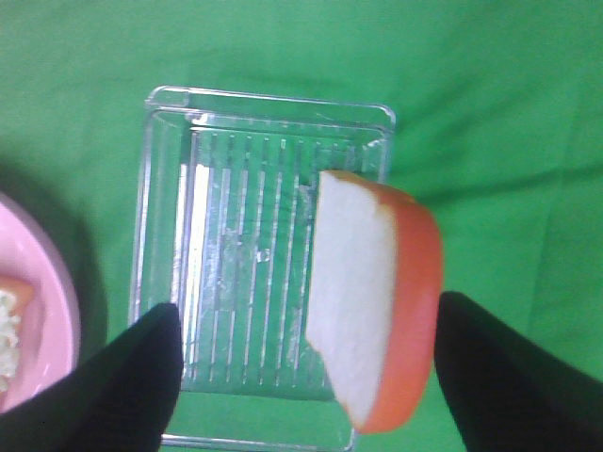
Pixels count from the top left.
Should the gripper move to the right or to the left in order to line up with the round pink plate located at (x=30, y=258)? Left.
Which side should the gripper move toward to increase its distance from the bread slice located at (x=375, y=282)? Left.
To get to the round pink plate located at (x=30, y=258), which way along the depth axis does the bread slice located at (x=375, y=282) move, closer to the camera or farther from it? Farther.
